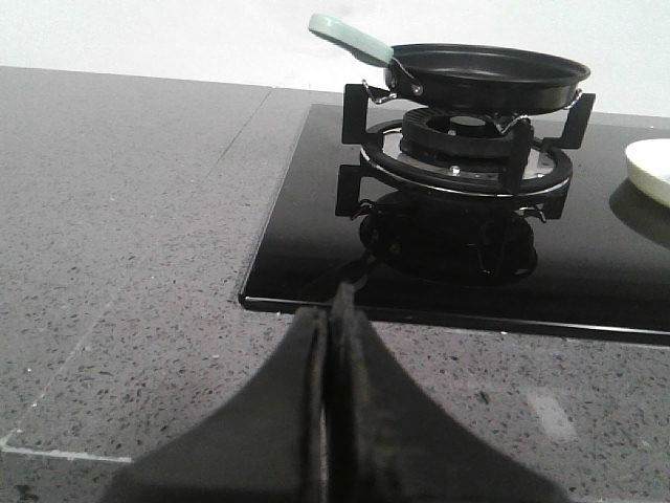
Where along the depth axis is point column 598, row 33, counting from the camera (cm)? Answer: About 65.8 cm
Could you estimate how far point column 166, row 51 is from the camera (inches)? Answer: About 27.2 in
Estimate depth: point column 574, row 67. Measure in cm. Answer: About 42.4 cm
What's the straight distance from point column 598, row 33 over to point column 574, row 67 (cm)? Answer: About 29.5 cm
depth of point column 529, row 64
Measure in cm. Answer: About 46.9 cm
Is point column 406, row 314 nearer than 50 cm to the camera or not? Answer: Yes
